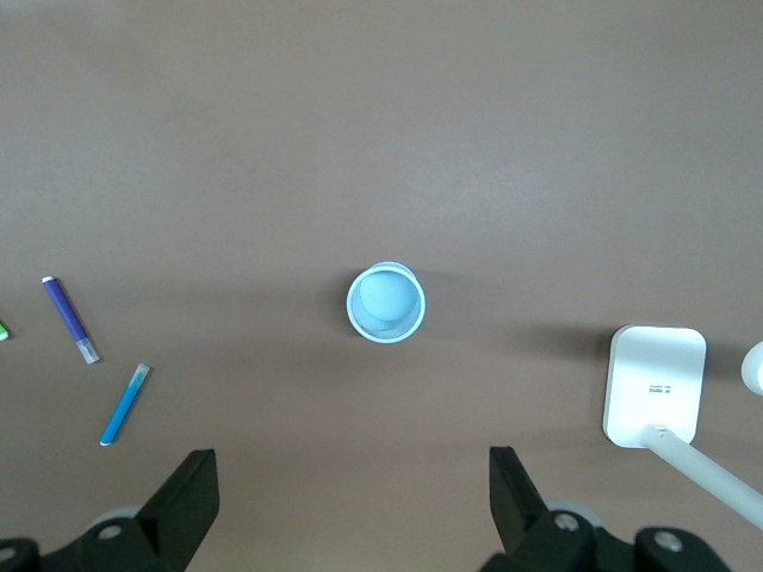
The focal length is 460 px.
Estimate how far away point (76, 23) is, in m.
0.592
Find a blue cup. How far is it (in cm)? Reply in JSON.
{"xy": [384, 303], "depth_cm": 61.2}
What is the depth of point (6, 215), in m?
0.627
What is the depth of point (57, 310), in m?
0.641
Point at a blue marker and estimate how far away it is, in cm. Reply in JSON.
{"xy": [125, 404], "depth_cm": 64.2}
